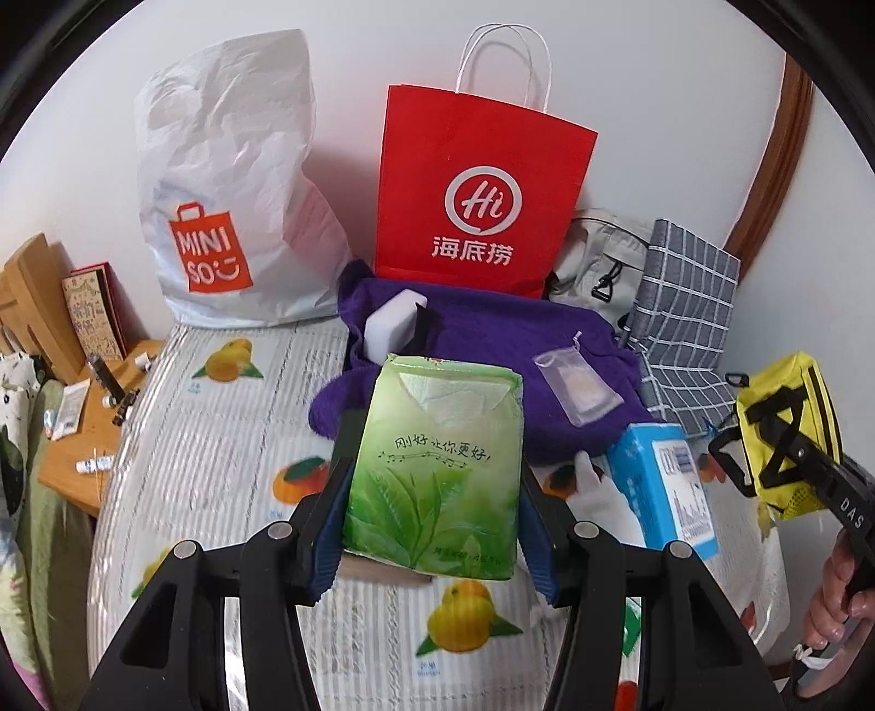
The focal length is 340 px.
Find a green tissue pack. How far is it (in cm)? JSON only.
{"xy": [436, 477], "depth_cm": 9.8}
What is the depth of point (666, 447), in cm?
27.6
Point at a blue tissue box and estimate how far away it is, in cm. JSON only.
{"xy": [651, 462], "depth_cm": 26.3}
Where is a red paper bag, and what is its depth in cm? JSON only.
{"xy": [481, 181], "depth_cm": 30.8}
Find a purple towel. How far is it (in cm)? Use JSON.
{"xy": [478, 327], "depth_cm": 42.0}
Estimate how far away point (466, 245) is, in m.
0.37
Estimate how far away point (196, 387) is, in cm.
29.9
